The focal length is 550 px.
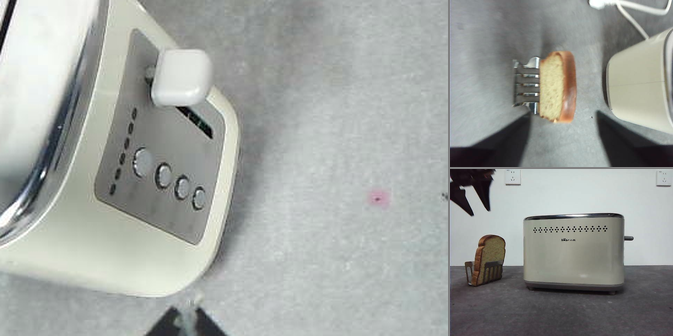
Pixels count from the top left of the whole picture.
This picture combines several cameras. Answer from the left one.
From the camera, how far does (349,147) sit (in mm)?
364

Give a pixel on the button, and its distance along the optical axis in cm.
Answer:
(144, 162), 27.2 cm

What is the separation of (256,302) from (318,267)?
0.046 metres

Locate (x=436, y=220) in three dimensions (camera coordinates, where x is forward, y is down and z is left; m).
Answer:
(0.329, 0.031, -0.123)

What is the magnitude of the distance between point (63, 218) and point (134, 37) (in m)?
0.092

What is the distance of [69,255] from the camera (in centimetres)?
25.7

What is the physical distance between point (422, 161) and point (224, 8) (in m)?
0.195

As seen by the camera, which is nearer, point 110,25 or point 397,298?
point 110,25

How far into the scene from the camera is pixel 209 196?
333 mm

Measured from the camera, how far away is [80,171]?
0.764ft

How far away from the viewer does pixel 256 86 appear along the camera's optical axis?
40.6 cm

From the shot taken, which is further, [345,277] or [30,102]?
[345,277]

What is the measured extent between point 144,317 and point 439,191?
0.693ft

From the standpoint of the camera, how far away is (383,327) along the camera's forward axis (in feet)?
1.049

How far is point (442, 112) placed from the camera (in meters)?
0.348

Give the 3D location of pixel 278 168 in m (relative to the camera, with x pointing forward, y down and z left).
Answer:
(0.379, 0.001, -0.037)

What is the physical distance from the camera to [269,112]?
395 mm

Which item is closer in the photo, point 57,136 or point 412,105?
point 57,136
